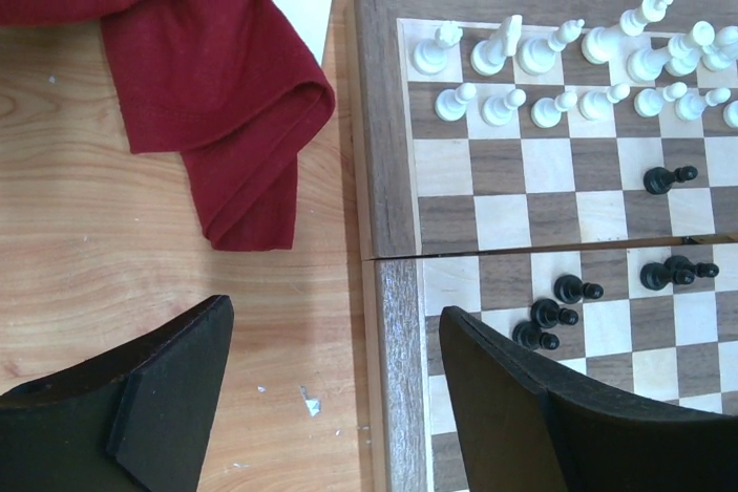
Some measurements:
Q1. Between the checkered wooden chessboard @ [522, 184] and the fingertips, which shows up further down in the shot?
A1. In the shot, the fingertips appear further down.

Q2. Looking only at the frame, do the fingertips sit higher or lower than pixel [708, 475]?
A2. In the frame, the fingertips appear higher than pixel [708, 475].

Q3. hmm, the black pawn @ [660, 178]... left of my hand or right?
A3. right

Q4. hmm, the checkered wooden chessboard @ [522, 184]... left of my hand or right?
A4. right

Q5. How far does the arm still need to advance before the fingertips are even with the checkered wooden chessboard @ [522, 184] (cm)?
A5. Close to 10.3cm.

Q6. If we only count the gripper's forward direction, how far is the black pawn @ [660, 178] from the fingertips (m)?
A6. Around 0.116m forward.

